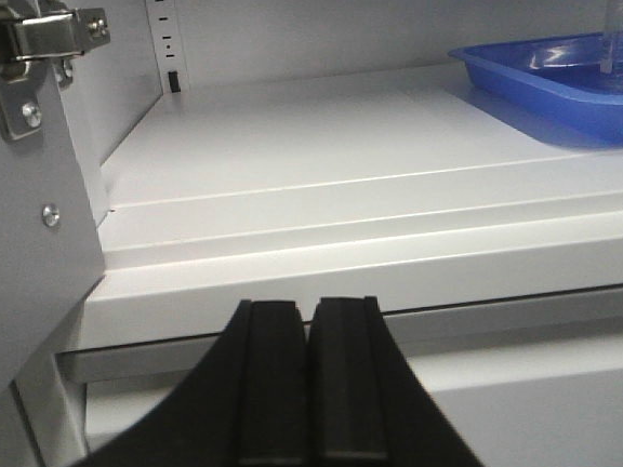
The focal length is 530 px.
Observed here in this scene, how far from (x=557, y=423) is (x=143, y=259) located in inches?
8.28

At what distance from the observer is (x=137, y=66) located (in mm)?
498

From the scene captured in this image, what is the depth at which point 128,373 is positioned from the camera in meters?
0.245

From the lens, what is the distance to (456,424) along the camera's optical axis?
261mm

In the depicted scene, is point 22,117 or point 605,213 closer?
point 22,117

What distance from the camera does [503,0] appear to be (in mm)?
606

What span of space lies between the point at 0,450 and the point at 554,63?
52.9 centimetres

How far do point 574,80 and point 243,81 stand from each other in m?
0.347

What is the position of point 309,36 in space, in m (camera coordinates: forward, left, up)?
(0.602, 0.002, 0.227)

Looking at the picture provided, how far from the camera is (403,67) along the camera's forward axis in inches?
24.75

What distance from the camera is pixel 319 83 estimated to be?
0.578 m

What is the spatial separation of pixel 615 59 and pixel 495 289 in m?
0.306

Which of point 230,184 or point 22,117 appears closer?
point 22,117

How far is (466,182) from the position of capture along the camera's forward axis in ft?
0.934

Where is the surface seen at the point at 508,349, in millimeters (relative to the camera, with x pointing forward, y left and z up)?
(258, -93, -54)

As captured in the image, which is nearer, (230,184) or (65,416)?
(65,416)

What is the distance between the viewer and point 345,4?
0.591 metres

